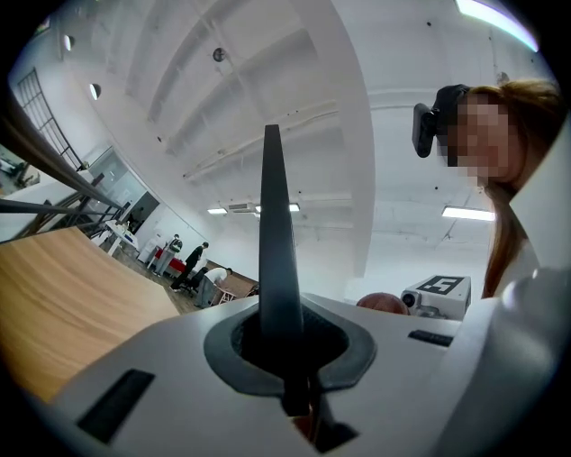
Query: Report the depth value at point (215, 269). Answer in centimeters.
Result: 385.8
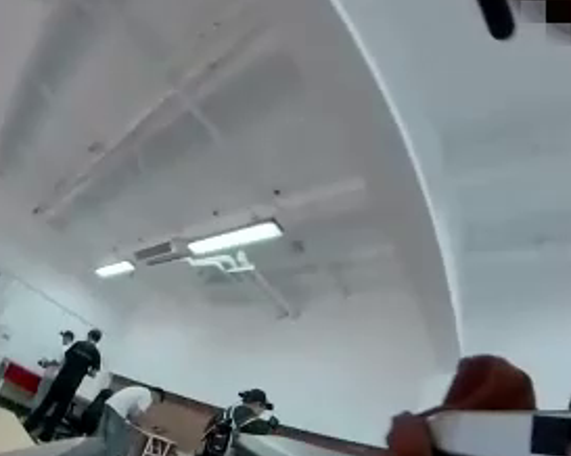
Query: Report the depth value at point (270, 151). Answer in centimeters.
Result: 321.6
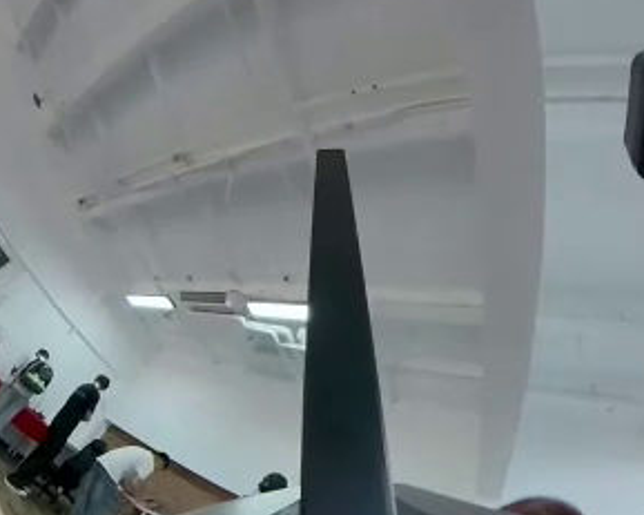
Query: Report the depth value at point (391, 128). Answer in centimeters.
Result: 248.2
